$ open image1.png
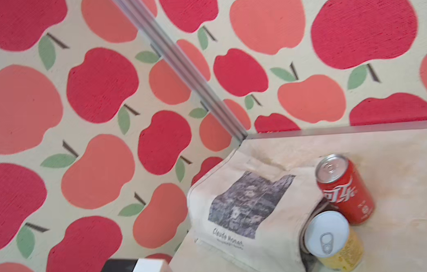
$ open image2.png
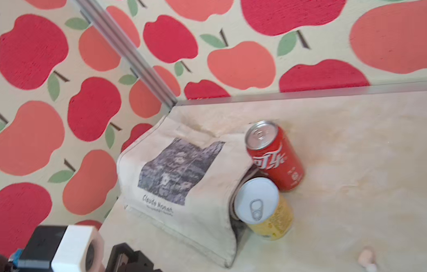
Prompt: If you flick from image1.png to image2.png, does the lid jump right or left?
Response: left

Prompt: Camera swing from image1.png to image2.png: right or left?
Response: right

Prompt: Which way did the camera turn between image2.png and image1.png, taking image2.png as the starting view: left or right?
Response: left

